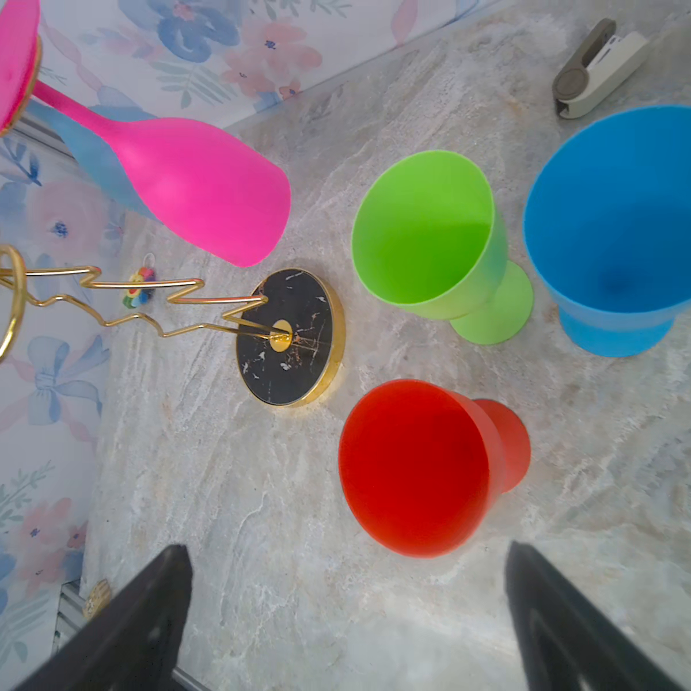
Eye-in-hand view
Q1. If the robot visits the green cup seen at (x=429, y=240) first and then the blue cup seen at (x=648, y=202), which way does it travel between them, right or left?
A1. right

Q2. In photo terms, if a rope tied to the blue cup seen at (x=648, y=202) is pulled leftwards, does the blue cup seen at (x=648, y=202) move toward the centre or away from the centre?
A2. toward the centre

